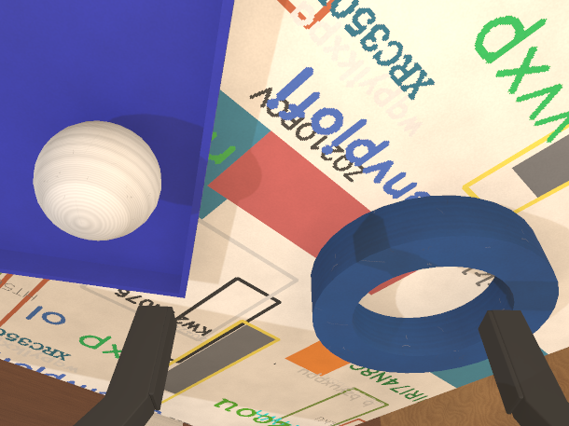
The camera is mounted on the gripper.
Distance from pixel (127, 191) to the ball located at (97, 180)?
Estimated: 10 mm.

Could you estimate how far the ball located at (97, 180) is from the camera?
Roughly 150 mm.

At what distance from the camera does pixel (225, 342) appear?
293 mm.

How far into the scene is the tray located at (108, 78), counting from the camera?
Somewhere near 165 mm.

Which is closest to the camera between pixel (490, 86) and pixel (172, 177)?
Going with pixel (490, 86).

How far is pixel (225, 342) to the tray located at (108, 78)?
Around 181 mm, point to point.

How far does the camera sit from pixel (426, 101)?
Maybe 174 mm.

